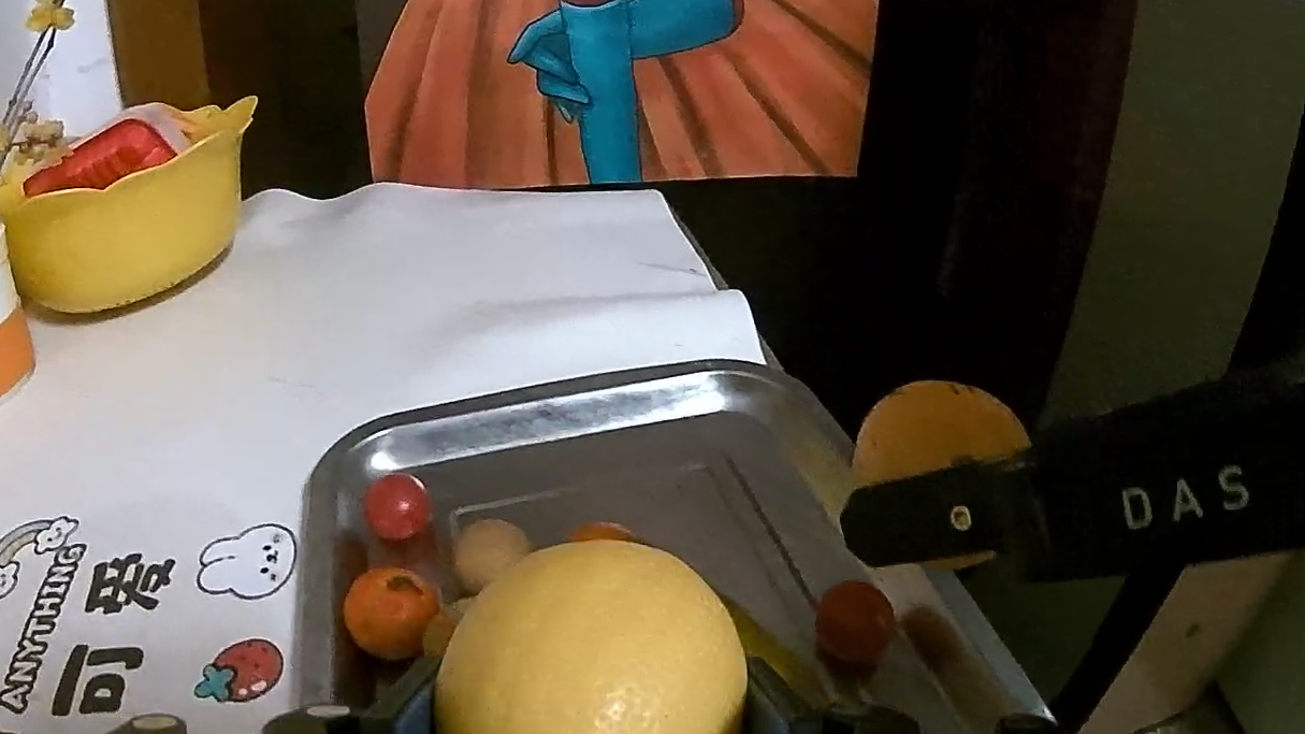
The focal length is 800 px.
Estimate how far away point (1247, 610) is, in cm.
73.2
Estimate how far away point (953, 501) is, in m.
0.145
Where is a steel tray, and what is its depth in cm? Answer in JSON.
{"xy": [562, 408], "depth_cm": 33.2}
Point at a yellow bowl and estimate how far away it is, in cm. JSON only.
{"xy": [127, 236], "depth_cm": 40.2}
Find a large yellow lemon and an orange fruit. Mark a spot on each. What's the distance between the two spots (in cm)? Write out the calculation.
Large yellow lemon: pixel (591, 709), depth ≈ 11.4 cm
Orange fruit: pixel (938, 419), depth ≈ 17.3 cm
Offset across the image ≈ 9.4 cm
Depth offset = 17.3 − 11.4 = 5.9 cm
Distance = √(offset across the image² + depth offset²) = √(9.4² + 5.9²) = 11.1 cm
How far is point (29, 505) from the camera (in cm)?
30.1
